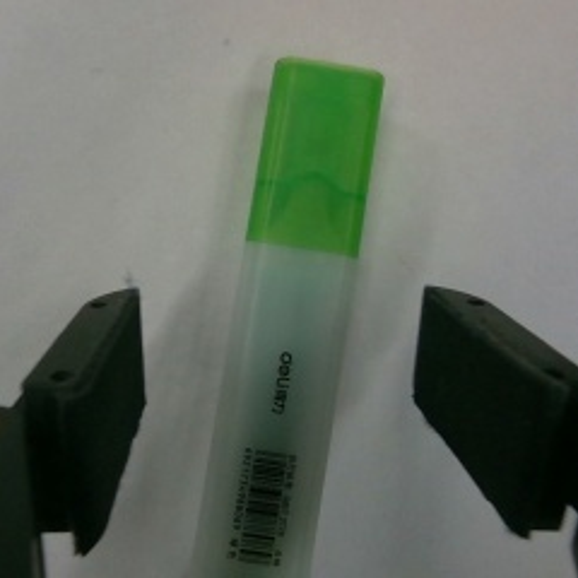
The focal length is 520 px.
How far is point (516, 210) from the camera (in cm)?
12.4
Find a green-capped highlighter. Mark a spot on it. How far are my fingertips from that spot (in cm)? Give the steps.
Where the fingertips would meet: at (282, 324), depth ≈ 11.4 cm
Green-capped highlighter: at (275, 410), depth ≈ 10.8 cm
Forward = object depth - fingertip depth = 10.8 - 11.4 = -0.6 cm
Right of the fingertips ≈ -0.2 cm
Down from the fingertips ≈ 1.8 cm
Total distance = √(forward² + right² + down²) = √((-0.6)² + (-0.2)² + 1.8²) = 1.9 cm
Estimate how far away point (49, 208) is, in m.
0.124
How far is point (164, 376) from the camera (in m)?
0.122
